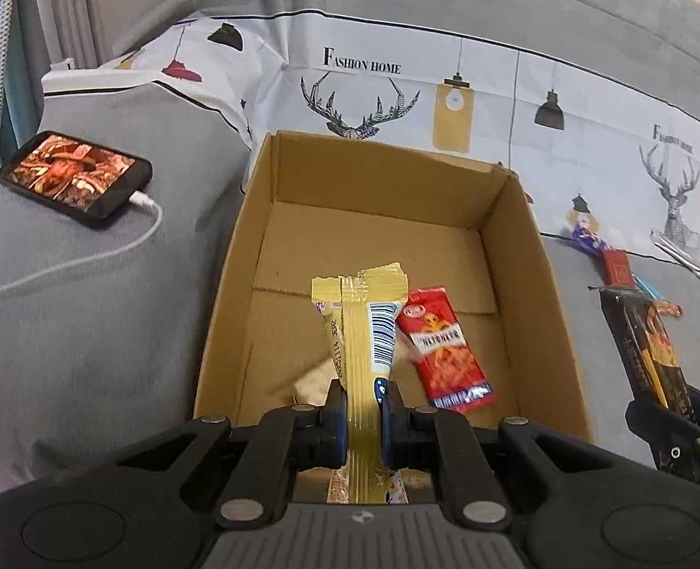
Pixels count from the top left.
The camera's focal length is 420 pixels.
Q1. Tell which is farther away: the phone or the surface at (468,153).
A1. surface at (468,153)

Q2. At which pixel can you see a red snack packet, and how far away, in centimetres?
A2. (446,358), 38.7 cm

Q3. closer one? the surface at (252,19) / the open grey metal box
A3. not in frame

Q4. Give the pixel coordinates of the open cardboard box.
A4. (532,275)

Q5. Next, the distance between the surface at (368,346) and the surface at (512,165). Give it in centimetres.
A5. 56.9

